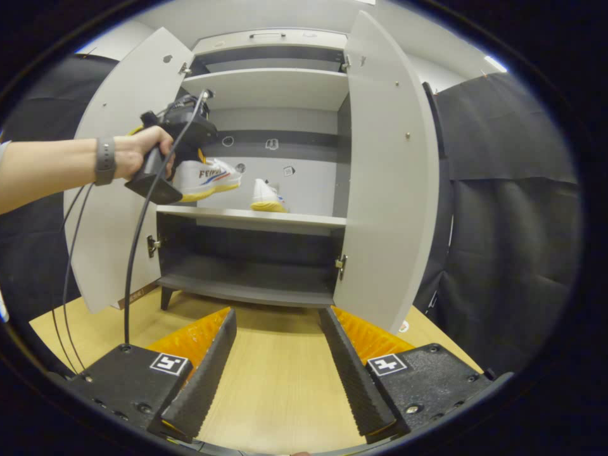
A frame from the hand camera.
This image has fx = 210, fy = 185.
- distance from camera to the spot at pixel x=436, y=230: 92.9 centimetres
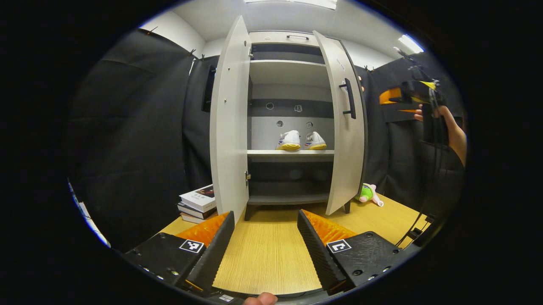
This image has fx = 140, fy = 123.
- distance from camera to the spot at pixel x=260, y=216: 53.5 centimetres
